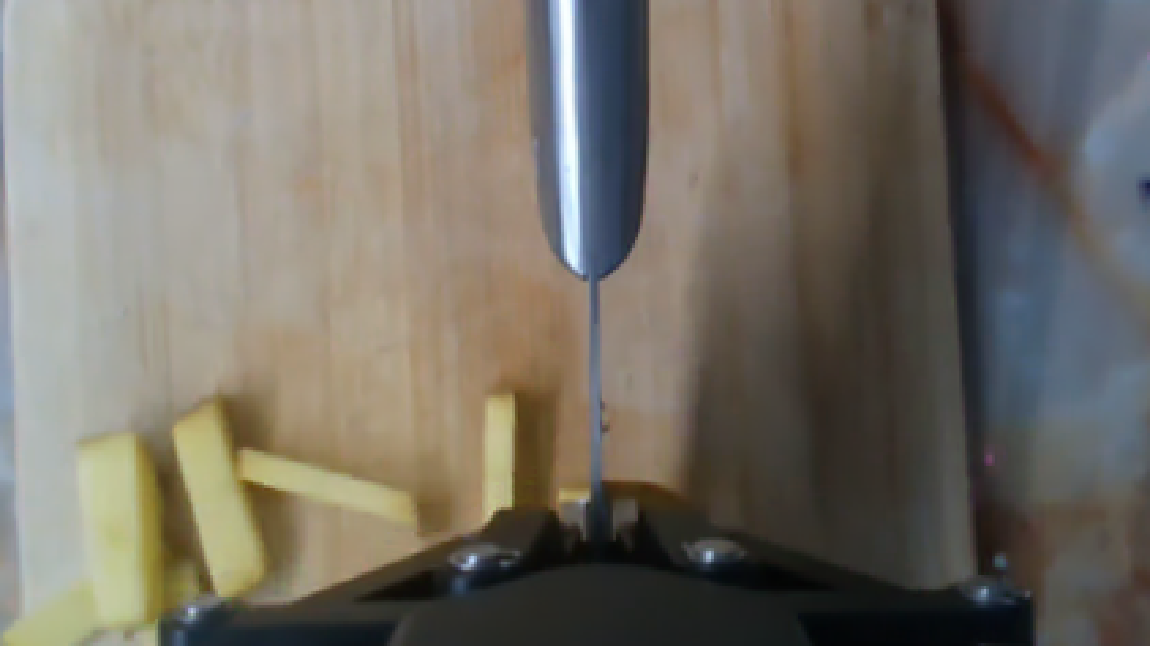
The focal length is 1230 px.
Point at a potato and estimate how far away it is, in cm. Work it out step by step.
Position in the image: (118, 483)
Edges: (115, 434), (127, 627)
Size in the image = sqrt((127 - 115)^2 + (627 - 434)^2) = 193 px
True size: about 4.5 cm
Distance = focal length * true size / size in the image = 1230 * 4.5 / 193 = 28.7 cm
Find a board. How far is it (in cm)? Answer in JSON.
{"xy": [276, 243], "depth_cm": 30.7}
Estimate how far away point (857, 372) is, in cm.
30.9
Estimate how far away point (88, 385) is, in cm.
30.4
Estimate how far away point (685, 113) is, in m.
0.311
